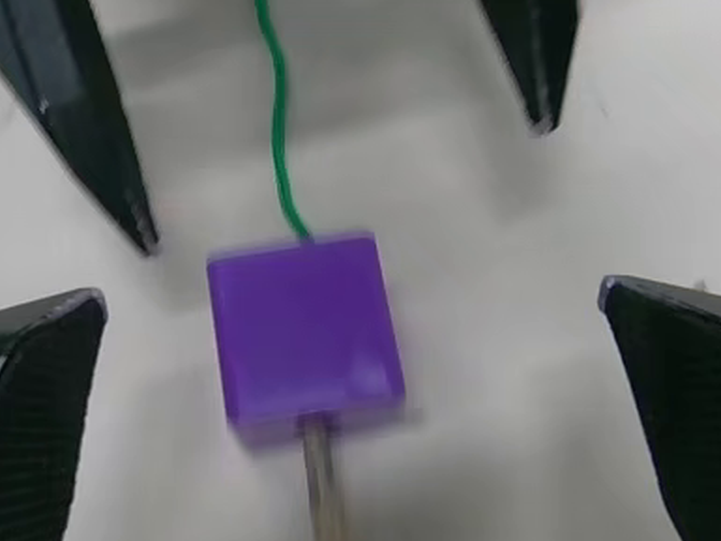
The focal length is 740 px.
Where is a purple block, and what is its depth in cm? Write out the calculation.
Location: (304, 324)
Opposite edges: (291, 246), (318, 418)
Apparent size = √((318 − 291)² + (418 − 246)²) = 174 px
Physical size ≈ 2.9 cm
Depth = focal length × physical size / apparent size = 740 × 2.9 / 174 = 12.3 cm
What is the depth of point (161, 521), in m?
0.130
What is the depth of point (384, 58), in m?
0.171
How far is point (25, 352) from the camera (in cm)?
7.3
